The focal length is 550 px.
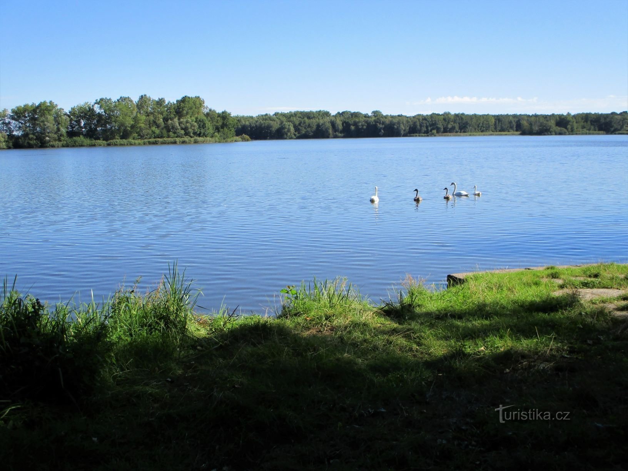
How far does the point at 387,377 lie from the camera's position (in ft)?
13.9

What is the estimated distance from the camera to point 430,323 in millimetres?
5598

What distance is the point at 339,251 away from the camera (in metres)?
12.4

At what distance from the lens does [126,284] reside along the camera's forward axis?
32.0 ft

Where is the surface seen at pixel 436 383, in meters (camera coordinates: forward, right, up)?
(4.14, 0.93, -1.13)

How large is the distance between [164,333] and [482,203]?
17.4 m

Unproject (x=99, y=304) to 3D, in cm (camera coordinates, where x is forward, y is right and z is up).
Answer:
(806, -317, -102)

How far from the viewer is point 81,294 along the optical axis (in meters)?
9.30

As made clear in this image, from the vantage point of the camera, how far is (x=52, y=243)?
13.8 metres

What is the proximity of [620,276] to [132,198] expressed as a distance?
1963cm

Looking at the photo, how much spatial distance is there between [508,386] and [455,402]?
513 millimetres

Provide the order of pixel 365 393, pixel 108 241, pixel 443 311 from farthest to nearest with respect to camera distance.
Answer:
pixel 108 241 → pixel 443 311 → pixel 365 393

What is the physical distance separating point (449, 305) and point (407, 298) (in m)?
0.59

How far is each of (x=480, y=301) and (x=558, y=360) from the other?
5.89ft

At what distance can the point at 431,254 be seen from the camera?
12.0 m

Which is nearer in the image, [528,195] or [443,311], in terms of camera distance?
[443,311]

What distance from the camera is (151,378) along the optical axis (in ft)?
14.1

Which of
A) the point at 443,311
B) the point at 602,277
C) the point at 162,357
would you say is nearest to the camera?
the point at 162,357

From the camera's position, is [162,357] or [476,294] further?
[476,294]

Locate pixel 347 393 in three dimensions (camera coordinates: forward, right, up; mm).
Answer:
(4012, 248, -1165)

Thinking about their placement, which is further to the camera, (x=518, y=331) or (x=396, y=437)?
(x=518, y=331)

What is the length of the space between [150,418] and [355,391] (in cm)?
146

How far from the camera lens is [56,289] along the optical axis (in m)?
9.70
